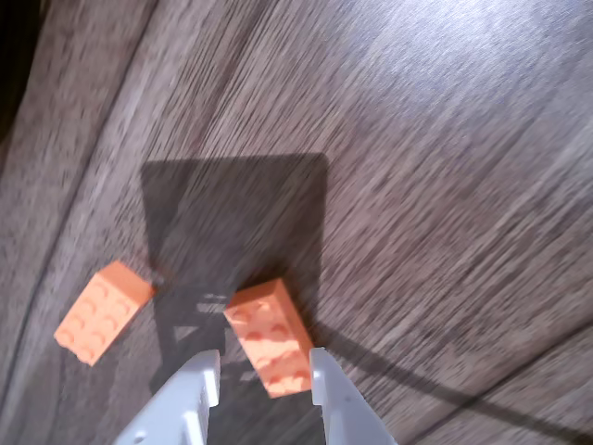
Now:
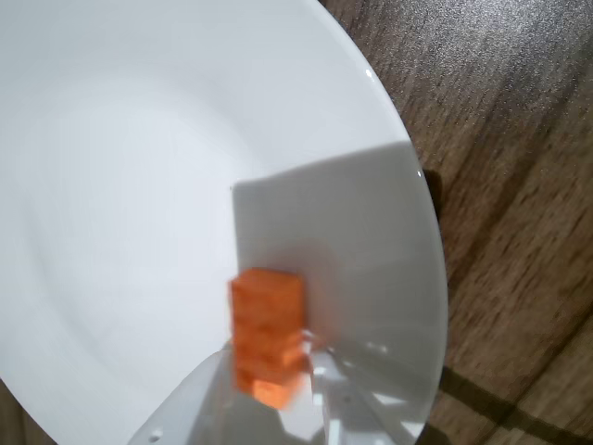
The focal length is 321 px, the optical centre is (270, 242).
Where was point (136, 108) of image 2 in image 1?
out of view
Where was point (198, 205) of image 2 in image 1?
out of view
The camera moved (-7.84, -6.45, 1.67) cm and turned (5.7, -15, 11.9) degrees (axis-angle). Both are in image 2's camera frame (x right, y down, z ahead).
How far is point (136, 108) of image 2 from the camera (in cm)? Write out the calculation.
Same point in image 1: out of view, so can't triangulate
Depth by eye ~ 10.7 cm
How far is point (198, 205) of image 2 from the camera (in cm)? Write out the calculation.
Same point in image 1: out of view, so can't triangulate
Depth by eye ~ 10.9 cm
